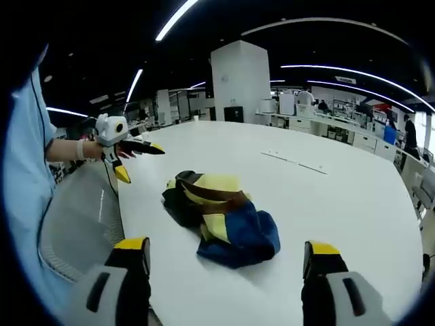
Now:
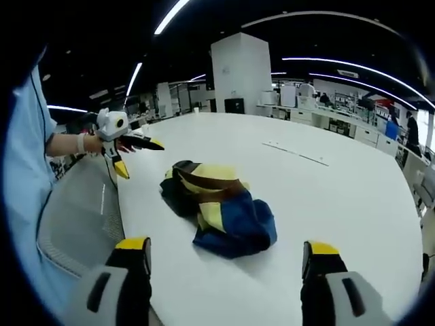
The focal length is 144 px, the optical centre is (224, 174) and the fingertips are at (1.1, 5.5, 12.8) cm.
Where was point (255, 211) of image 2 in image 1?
[259, 222]
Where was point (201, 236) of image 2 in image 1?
[206, 247]
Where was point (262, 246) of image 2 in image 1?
[266, 256]
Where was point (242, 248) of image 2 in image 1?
[246, 258]
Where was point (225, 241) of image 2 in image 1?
[229, 251]
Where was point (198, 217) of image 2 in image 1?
[202, 228]
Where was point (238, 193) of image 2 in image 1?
[242, 205]
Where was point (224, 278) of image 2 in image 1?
[227, 286]
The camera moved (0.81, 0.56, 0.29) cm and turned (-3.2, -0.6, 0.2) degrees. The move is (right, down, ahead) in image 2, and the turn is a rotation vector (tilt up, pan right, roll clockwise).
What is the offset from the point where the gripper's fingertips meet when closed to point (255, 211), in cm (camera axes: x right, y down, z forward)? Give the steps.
Same point in image 1: (259, 222)
Lens distortion: small
Without the rotation = (259, 222) rotated by (3.2, 0.6, -0.2) degrees = (260, 213)
Shift in x = 260 - 255 = 5 px, too small to triangulate
Estimated depth ≈ 18.9 cm
Right of the camera ≈ 4.3 cm
Down from the camera ≈ 5.1 cm
From the fingertips = (right, down, depth) - fingertips = (4.3, 5.1, 18.9) - (1.1, 5.5, 12.8) = (3.2, -0.4, 6.1) cm
Is that point where the fingertips would close? no
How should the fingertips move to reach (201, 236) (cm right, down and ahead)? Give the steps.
Same point in image 1: (206, 247)
Lens distortion: small
Without the rotation = (206, 247) rotated by (3.2, 0.6, -0.2) degrees = (208, 237)
Shift in x = 208 - 201 = 7 px, too small to triangulate
Estimated depth ≈ 21.1 cm
Right of the camera ≈ -3.6 cm
Down from the camera ≈ 9.9 cm
From the fingertips = (right, down, depth) - fingertips = (-3.6, 9.9, 21.1) - (1.1, 5.5, 12.8) = (-4.7, 4.4, 8.3) cm
Is that point where the fingertips would close? no
